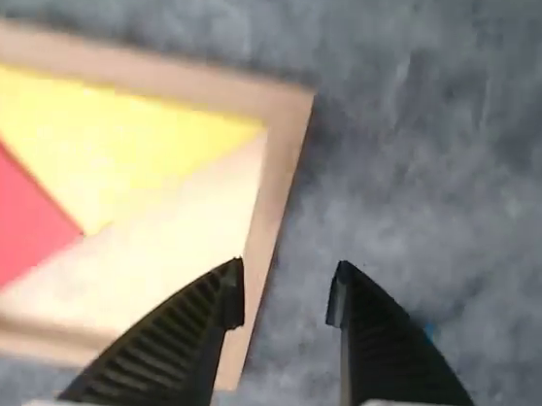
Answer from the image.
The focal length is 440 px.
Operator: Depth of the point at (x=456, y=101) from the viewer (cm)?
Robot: 13.0 centimeters or so.
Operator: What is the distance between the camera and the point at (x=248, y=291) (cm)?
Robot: Roughly 15.3 centimeters.
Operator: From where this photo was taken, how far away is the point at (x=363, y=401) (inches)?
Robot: The point at (x=363, y=401) sits about 3.1 inches away.
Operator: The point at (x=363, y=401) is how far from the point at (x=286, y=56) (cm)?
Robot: Somewhere around 9.2 centimeters.
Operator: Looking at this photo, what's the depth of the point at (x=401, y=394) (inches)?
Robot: It's 3.1 inches away.
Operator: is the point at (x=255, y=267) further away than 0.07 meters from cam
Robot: yes
